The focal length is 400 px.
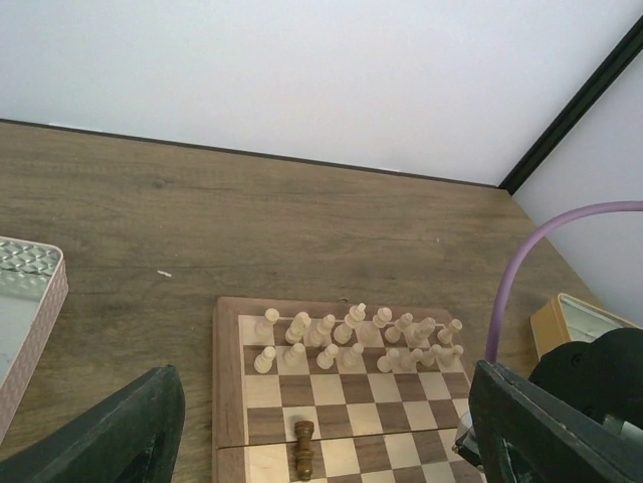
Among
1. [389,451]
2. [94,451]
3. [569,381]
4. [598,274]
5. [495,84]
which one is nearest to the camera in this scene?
[94,451]

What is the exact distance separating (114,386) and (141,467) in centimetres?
29.2

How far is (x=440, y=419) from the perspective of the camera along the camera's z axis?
1.270 ft

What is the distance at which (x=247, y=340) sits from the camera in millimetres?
371

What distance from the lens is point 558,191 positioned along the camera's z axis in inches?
32.99

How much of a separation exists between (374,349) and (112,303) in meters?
0.27

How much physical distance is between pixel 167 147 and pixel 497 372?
0.57 metres

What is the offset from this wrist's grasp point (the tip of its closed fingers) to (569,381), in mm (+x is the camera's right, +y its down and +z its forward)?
(106, 25, 75)

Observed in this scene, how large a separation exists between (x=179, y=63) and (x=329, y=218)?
0.29 m

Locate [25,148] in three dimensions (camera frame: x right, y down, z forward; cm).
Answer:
(-36.0, -11.6, 46.7)

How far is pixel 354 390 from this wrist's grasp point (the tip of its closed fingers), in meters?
0.30

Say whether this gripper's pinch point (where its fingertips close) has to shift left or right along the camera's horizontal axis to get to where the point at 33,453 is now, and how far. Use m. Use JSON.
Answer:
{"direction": "left", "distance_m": 0.043}

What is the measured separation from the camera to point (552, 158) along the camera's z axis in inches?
33.58

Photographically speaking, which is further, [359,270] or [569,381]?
[359,270]

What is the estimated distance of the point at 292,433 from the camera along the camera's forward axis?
32.7cm

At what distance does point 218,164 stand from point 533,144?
0.69 metres

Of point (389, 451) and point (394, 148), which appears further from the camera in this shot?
point (394, 148)

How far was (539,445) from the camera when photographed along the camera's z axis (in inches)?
2.62

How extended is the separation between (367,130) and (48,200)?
1.616ft

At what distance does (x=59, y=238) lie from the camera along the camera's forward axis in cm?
40.1

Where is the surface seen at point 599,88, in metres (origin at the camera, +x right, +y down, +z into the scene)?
(0.530, -0.303, 0.753)

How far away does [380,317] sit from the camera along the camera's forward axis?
0.40 m

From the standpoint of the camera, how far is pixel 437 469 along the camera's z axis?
13.78 inches

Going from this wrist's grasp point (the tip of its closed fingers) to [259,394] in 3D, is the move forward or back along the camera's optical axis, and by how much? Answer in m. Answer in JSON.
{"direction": "forward", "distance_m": 0.244}

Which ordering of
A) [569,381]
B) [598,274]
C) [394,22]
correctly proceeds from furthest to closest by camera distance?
1. [598,274]
2. [394,22]
3. [569,381]

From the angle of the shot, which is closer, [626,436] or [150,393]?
[150,393]

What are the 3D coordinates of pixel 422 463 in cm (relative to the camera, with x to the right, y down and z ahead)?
(8.7, 19.5, 34.9)
